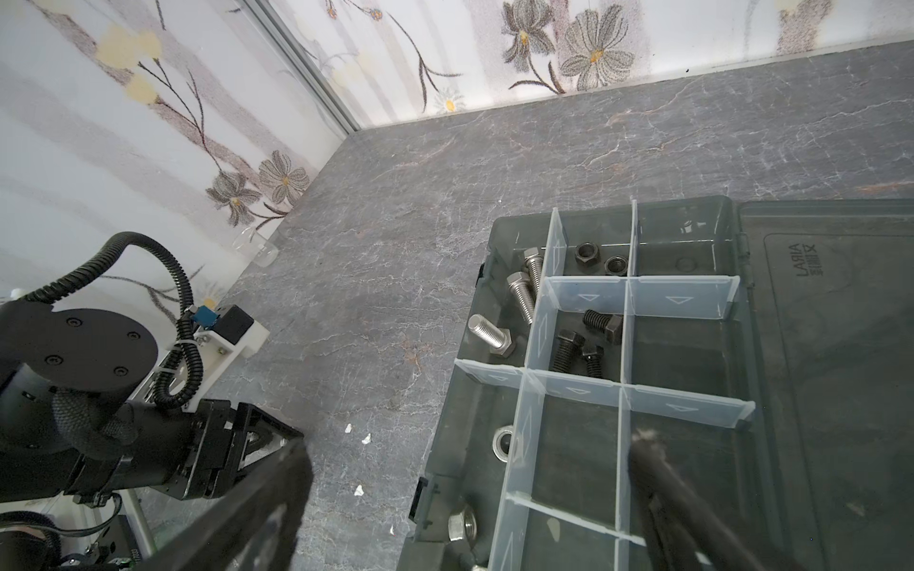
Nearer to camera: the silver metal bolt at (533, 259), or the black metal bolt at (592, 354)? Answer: The black metal bolt is the nearer one.
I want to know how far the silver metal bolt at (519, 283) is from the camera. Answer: Around 313 millimeters.
